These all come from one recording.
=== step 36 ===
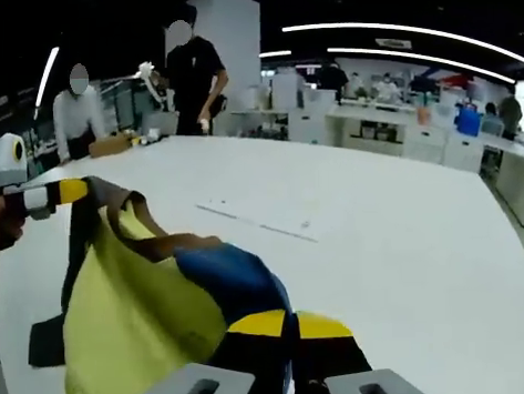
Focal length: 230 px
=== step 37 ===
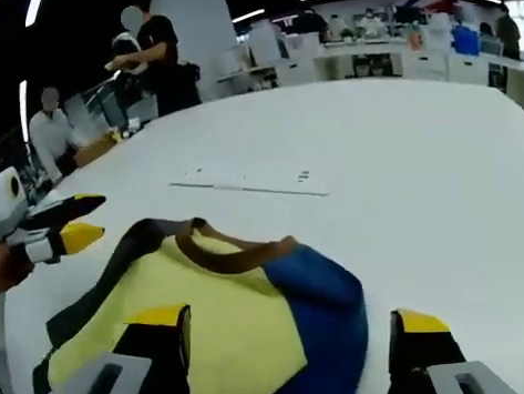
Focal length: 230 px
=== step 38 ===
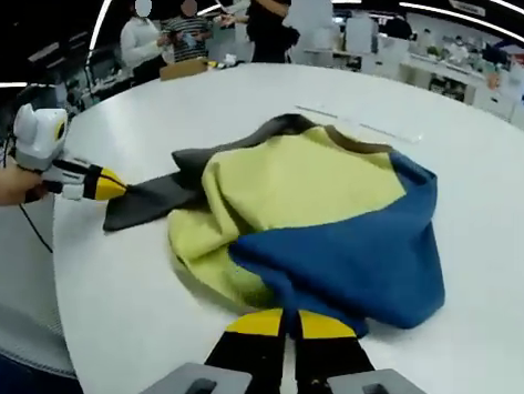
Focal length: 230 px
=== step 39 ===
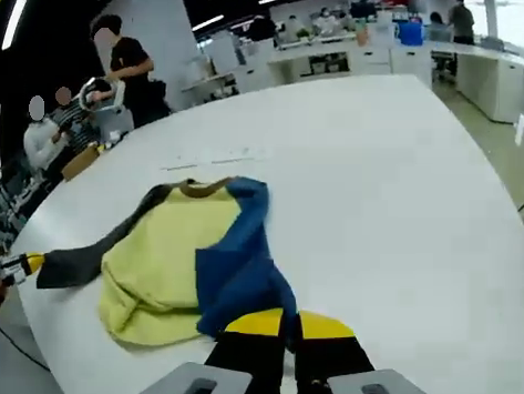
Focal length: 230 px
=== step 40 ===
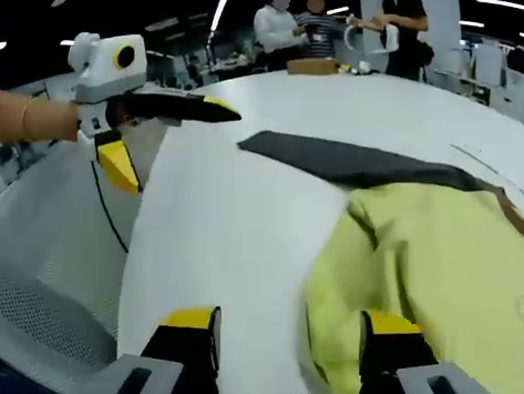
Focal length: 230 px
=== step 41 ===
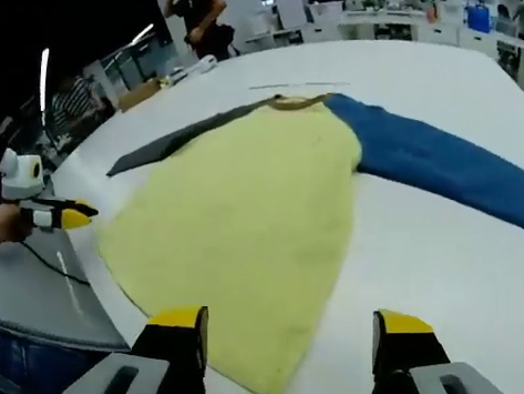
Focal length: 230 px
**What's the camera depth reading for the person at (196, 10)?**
Around 120.8 cm.

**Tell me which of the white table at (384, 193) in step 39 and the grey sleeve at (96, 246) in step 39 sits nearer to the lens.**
The white table.

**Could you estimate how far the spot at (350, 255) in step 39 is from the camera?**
Around 24.0 cm.

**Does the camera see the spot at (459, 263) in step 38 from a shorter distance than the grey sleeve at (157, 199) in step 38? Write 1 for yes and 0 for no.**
1

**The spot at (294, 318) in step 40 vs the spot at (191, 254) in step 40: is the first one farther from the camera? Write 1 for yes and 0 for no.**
0

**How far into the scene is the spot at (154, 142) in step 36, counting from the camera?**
Around 127.2 cm.

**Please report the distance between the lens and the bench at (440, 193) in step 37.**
Around 19.2 cm.

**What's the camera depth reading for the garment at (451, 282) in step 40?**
Around 14.2 cm.

